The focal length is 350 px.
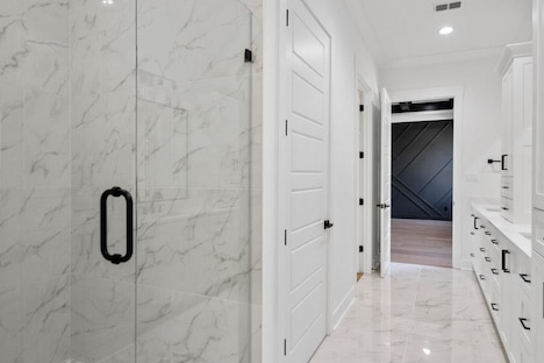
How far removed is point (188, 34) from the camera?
158cm

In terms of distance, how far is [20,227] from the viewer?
72.9 inches

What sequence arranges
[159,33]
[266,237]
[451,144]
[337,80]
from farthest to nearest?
[451,144] > [337,80] > [266,237] > [159,33]

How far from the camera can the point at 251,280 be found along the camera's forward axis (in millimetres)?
1772

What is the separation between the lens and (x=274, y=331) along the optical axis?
188cm

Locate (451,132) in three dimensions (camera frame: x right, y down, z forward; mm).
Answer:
(4819, -1328, 9399)

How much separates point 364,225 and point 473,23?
2.54 m

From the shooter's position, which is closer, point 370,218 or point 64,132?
point 64,132

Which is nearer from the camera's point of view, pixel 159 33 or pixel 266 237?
pixel 159 33

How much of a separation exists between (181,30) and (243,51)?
311 millimetres

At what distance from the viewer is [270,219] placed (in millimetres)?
1810

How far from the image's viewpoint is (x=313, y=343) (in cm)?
244

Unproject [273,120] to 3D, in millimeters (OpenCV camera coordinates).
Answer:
(10, -317, 1827)

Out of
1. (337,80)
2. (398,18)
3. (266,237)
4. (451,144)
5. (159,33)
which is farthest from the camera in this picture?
(451,144)

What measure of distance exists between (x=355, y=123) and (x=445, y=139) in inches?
274

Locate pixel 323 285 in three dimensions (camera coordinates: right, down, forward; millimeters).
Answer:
(389, 778, 2657)

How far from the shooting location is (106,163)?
1.82m

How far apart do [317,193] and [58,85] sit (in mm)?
1704

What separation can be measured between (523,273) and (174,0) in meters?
2.19

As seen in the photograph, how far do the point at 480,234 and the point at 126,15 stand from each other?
12.3 ft

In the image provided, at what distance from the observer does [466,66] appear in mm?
4664

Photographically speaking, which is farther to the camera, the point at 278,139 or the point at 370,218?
the point at 370,218

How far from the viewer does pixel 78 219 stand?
2.02 meters
